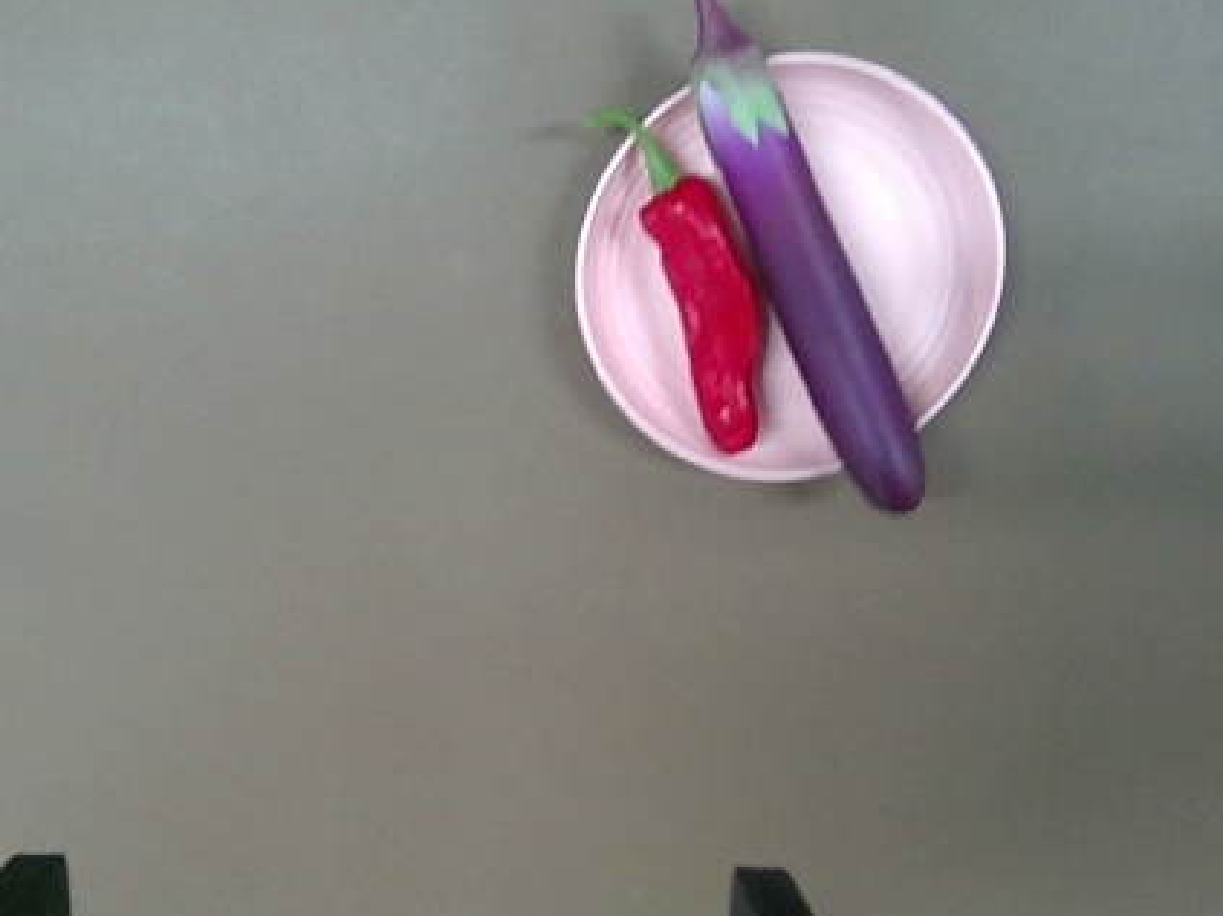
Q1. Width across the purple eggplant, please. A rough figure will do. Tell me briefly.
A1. The width of the purple eggplant is 4 cm.

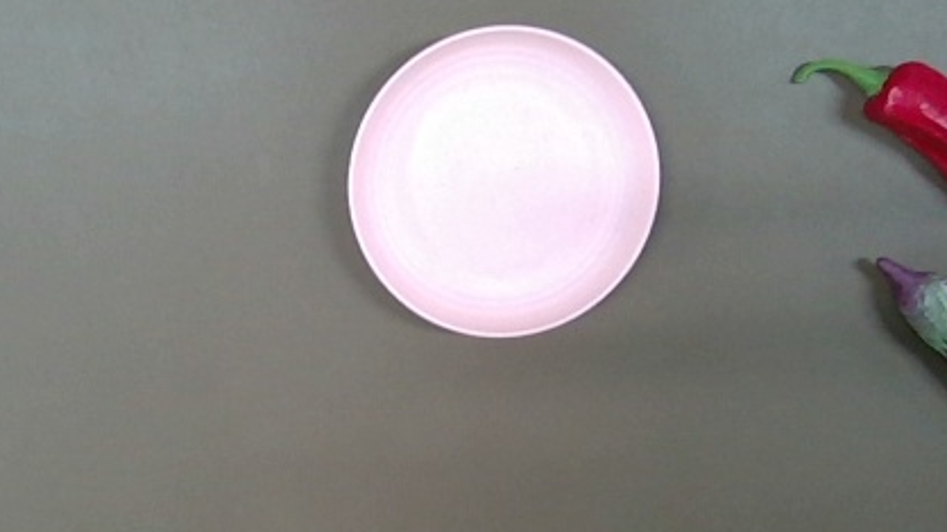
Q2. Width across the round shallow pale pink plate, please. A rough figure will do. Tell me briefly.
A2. The width of the round shallow pale pink plate is 20 cm.

